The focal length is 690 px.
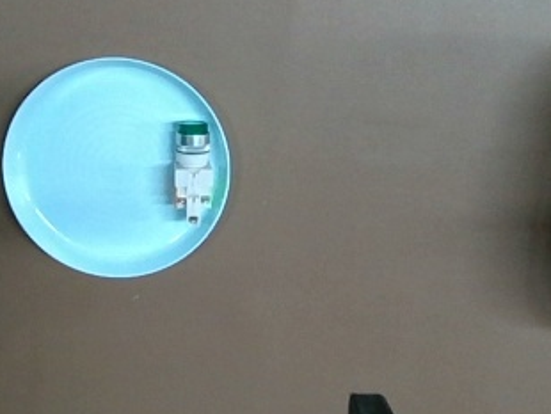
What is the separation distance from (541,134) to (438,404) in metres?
0.26

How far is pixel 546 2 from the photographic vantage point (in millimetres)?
571

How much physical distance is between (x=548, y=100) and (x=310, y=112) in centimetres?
19.9

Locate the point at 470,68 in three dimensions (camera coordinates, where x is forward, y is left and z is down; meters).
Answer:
(0.579, -0.158, -0.115)

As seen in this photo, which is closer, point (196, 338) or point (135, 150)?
point (135, 150)

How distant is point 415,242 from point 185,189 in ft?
0.69

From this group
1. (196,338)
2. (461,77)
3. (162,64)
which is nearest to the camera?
(162,64)

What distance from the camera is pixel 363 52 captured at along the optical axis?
0.56 metres

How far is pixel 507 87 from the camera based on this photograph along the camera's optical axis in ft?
1.93

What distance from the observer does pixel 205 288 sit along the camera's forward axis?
1.999 ft

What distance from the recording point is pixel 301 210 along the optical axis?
59.8 centimetres

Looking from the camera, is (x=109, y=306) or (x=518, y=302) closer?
(x=109, y=306)

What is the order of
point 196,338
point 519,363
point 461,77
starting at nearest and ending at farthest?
point 461,77 < point 196,338 < point 519,363

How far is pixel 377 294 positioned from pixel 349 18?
24.2 centimetres

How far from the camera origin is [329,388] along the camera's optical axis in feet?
2.15

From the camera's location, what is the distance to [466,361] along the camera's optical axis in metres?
0.66

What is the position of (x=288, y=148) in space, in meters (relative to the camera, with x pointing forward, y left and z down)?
(0.580, -0.010, -0.050)

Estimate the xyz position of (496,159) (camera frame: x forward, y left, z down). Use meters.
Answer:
(0.606, -0.185, -0.042)

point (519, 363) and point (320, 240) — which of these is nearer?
point (320, 240)

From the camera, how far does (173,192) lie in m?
0.57

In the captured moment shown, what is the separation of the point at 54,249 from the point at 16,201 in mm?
51

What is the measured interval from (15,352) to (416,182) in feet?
1.26

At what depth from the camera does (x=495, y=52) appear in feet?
1.90
